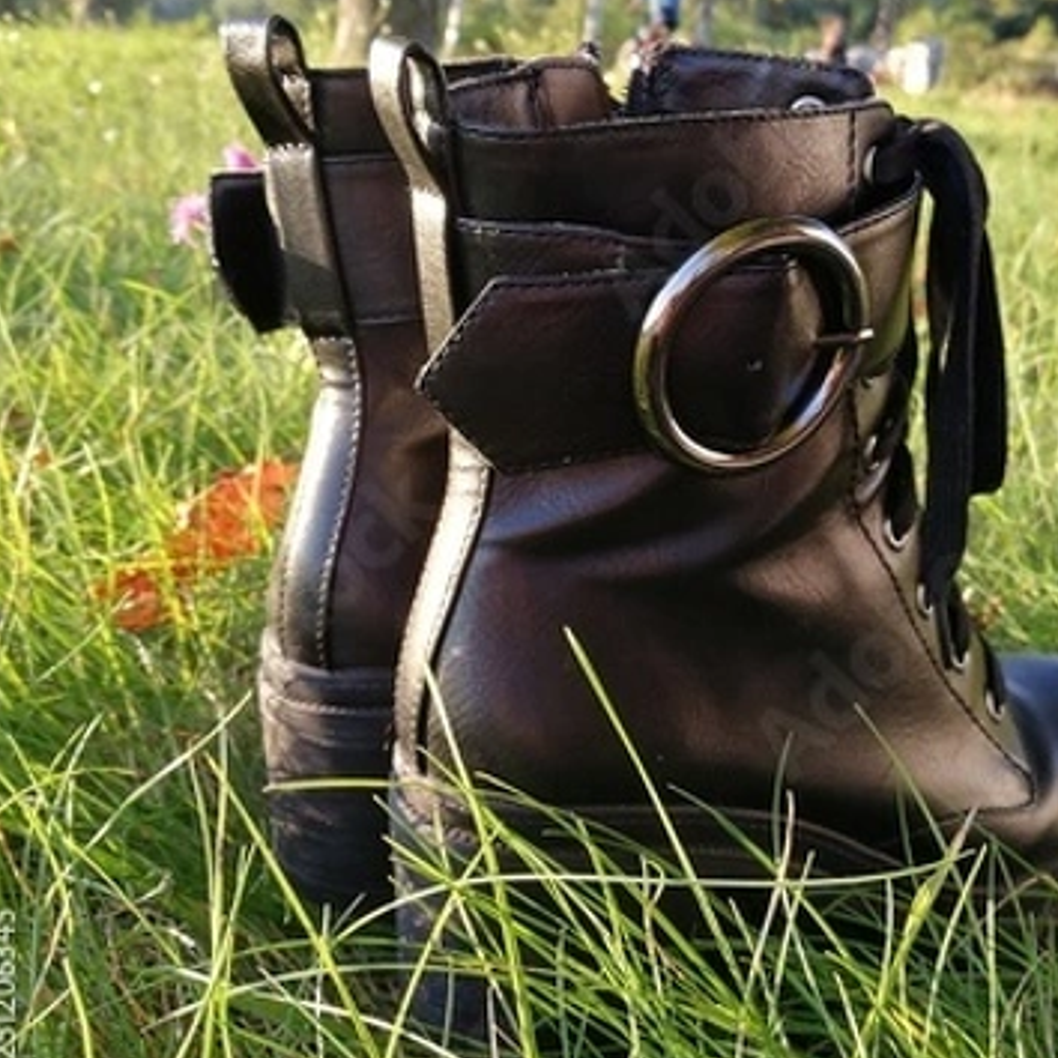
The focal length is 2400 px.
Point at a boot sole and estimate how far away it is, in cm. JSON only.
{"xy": [688, 874], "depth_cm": 60.2}
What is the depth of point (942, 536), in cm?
67.9
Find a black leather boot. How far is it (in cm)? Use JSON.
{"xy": [721, 482], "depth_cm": 61.9}
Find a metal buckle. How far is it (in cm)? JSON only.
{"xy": [829, 342], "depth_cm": 61.1}
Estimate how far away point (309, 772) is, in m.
0.712
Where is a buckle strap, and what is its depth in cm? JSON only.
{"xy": [712, 360], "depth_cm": 59.8}
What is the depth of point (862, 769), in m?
0.666
